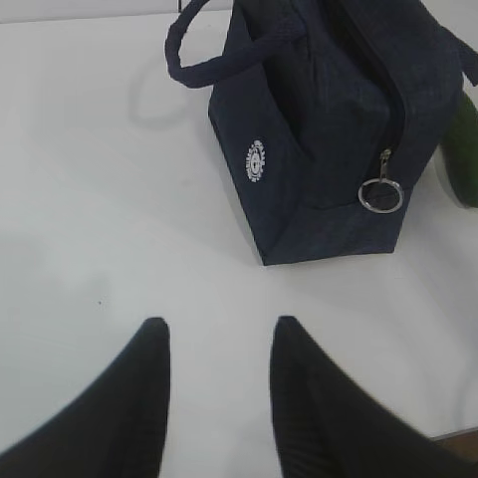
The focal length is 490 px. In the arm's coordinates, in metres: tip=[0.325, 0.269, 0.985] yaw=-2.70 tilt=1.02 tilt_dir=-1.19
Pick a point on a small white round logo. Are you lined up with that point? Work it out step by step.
Small white round logo: at (255, 161)
Where the gripper would land if it went straight down: below the image
Offset right in the image ~ 0.047 m
Offset up in the image ~ 0.230 m
Image right, in the arm's axes = (cos(yaw), sin(yaw)) = (cos(-2.70), sin(-2.70)) = (-0.904, -0.427)
Image up, in the arm's axes = (-sin(yaw), cos(yaw)) = (0.427, -0.904)
Move = offset right * image right + offset up * image up = 0.047 * (-0.904, -0.427) + 0.230 * (0.427, -0.904) = (0.056, -0.228) m
Goal = tip + move = (0.325, 0.269) + (0.056, -0.228) = (0.381, 0.041) m
Length of the move = sqrt(0.056**2 + (-0.228)**2) = 0.235 m
Lined up (within 0.02 m)? 0.235 >= 0.02, so no
